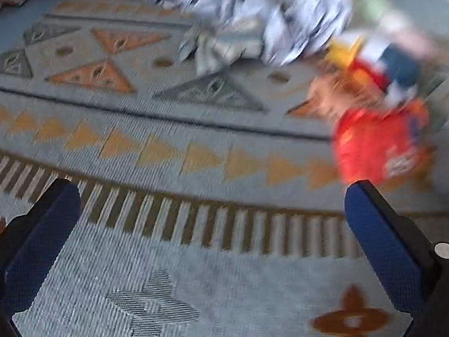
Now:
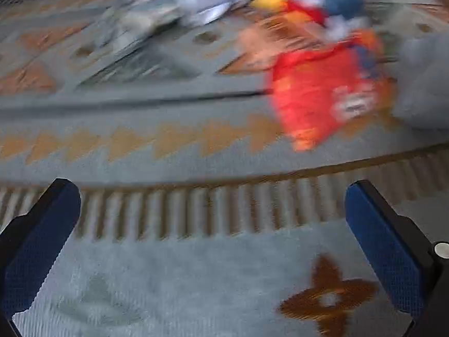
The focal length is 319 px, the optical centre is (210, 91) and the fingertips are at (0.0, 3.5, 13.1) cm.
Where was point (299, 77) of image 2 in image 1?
[358, 132]
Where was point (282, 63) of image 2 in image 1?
[347, 117]
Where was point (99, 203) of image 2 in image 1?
[170, 208]
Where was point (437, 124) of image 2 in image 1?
out of view
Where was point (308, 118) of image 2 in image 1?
[360, 169]
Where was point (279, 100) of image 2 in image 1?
[339, 149]
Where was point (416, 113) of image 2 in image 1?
[447, 181]
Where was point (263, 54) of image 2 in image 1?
[327, 103]
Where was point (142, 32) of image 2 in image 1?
[223, 60]
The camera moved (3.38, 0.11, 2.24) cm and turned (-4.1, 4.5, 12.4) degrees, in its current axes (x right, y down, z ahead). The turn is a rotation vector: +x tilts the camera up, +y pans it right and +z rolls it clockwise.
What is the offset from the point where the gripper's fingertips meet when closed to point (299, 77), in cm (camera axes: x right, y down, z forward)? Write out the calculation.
Match in image 1: (358, 132)
Lens distortion: too large to triangulate
Estimated depth ≈ 16.7 cm
Right of the camera = (x - centre x) × depth / focal length = (299 - 210) × 16.7 / 319 = 4.7 cm
Down from the camera = (y - centre y) × depth / focal length = (77 - 91) × 16.7 / 319 = -0.7 cm
From the fingertips = (right, down, depth) - fingertips = (4.7, -0.7, 16.7) - (0.0, 3.5, 13.1) = (4.7, -4.2, 3.6) cm
Between the fingers? no
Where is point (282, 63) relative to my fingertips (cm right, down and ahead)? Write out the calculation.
Match in image 1: (347, 117)
Lens distortion: too large to triangulate
Estimated depth ≈ 17.2 cm
Right of the camera = (x - centre x) × depth / focal length = (282 - 210) × 17.2 / 319 = 3.9 cm
Down from the camera = (y - centre y) × depth / focal length = (63 - 91) × 17.2 / 319 = -1.5 cm
From the fingertips = (right, down, depth) - fingertips = (3.9, -1.5, 17.2) - (0.0, 3.5, 13.1) = (3.9, -5.0, 4.1) cm
Between the fingers? no
